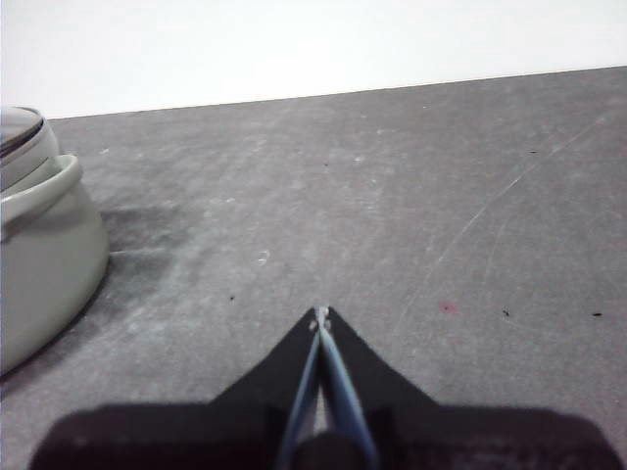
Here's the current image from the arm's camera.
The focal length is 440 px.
Question: Which of the spot at (578, 141) and the spot at (31, 405) is at the front, depth-wise?
Answer: The spot at (31, 405).

Question: Which lies at a shorter distance from the camera: the spot at (87, 130) or the spot at (592, 272)?
Answer: The spot at (592, 272).

Question: How far from the spot at (87, 130) is the spot at (592, 272)? [millimeters]
Answer: Approximately 795 millimetres.

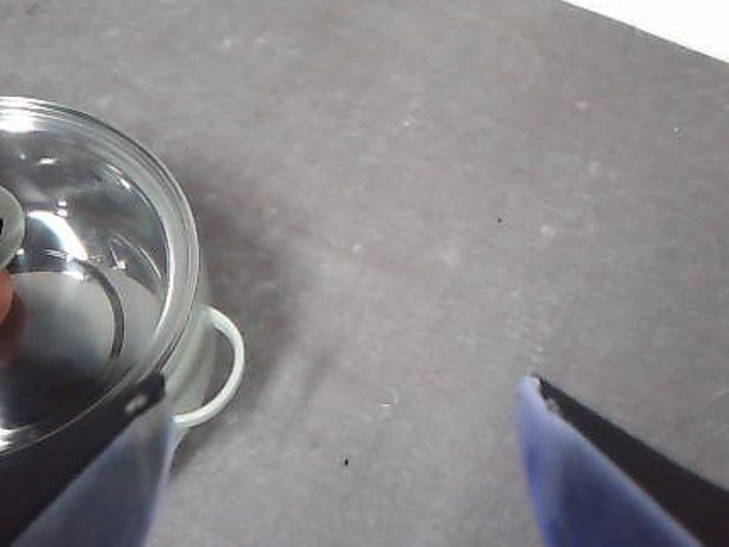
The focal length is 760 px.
Question: Which lies at a shorter distance from the camera: the spot at (573, 391) or the spot at (374, 9)?
Answer: The spot at (573, 391).

Question: How far from the spot at (320, 242) is the spot at (374, 9)? [millimeters]
Answer: Approximately 270 millimetres.

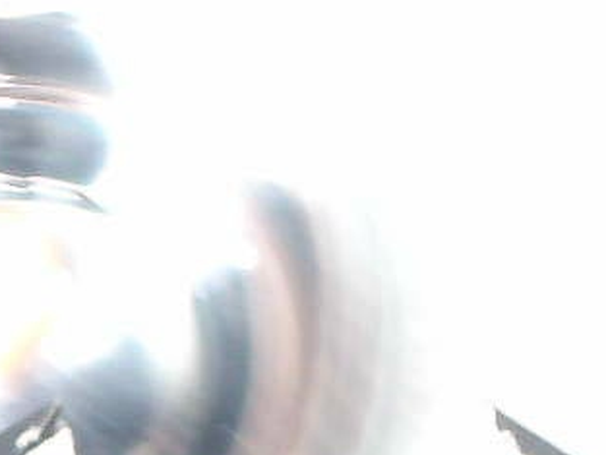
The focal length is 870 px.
Question: Which lies at a shorter distance from the camera: the spot at (564, 401) or the spot at (181, 326)?
Answer: The spot at (181, 326).

Question: How far from the spot at (577, 244) is the spot at (581, 161)? [millimeters]
Answer: Approximately 41 millimetres.

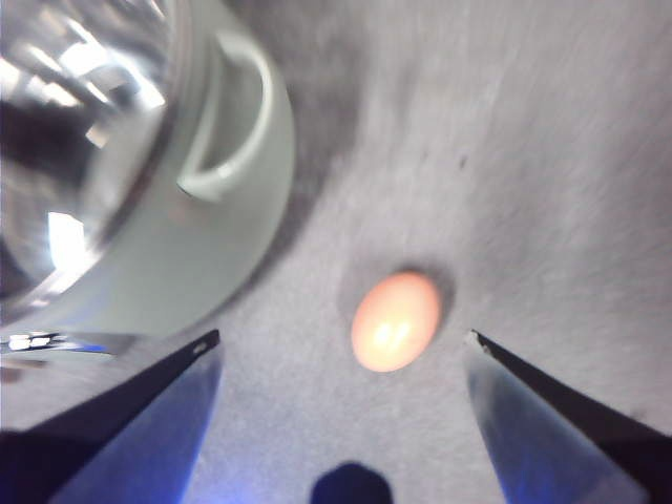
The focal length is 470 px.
Question: Which lies at a shorter distance from the camera: the spot at (467, 353) or the spot at (653, 321)?
Answer: The spot at (467, 353).

Question: How far from the spot at (513, 170) is the spot at (653, 321)? [millimeters]
Answer: Approximately 110 millimetres.

